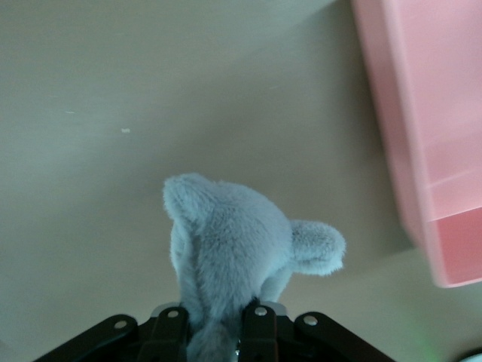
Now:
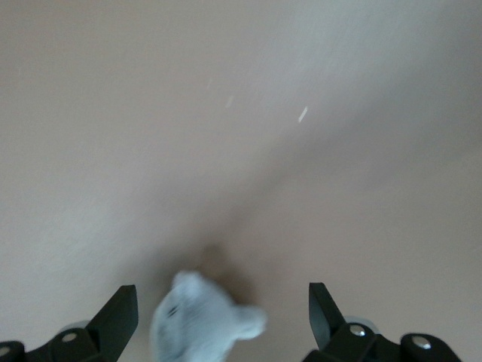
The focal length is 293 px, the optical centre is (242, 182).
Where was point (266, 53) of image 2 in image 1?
[92, 80]
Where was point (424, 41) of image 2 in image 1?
[214, 91]
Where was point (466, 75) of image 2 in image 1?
[244, 122]
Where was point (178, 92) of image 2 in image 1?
[25, 97]
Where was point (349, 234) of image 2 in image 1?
[159, 217]
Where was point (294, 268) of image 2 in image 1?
[121, 232]
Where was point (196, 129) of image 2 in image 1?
[43, 127]
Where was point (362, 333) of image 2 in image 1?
on the gripper
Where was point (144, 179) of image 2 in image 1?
[7, 157]
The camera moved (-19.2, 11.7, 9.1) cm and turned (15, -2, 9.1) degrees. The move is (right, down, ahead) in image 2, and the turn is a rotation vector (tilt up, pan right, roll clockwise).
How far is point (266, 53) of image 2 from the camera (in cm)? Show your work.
Match in image 1: (92, 80)
Lens distortion: small
Corrected for the turn = (92, 80) rotated by (-15, 2, -9.1) degrees = (103, 183)
Parallax in x = 103 − 266 = -163 px
Pixels from centre = 103 − 242 = -139 px
Depth = (focal length × move right − pixels from centre × move ahead) ÷ parallax = (293 × (-19.2) − (-139) × 9.1) ÷ (-163) = (-5625.6 − (-1264.9)) ÷ (-163) = -4360.7 ÷ (-163) = 26.8 cm
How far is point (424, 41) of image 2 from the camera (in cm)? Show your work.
Match in image 1: (214, 91)
Lens distortion: small
Corrected for the turn = (214, 91) rotated by (-15, 2, -9.1) degrees = (218, 175)
Parallax in x = 218 − 424 = -206 px
Pixels from centre = 218 − 242 = -24 px
Depth = (focal length × move right − pixels from centre × move ahead) ÷ parallax = (293 × (-19.2) − (-24) × 9.1) ÷ (-206) = (-5625.6 − (-218.4)) ÷ (-206) = -5407.2 ÷ (-206) = 26.2 cm
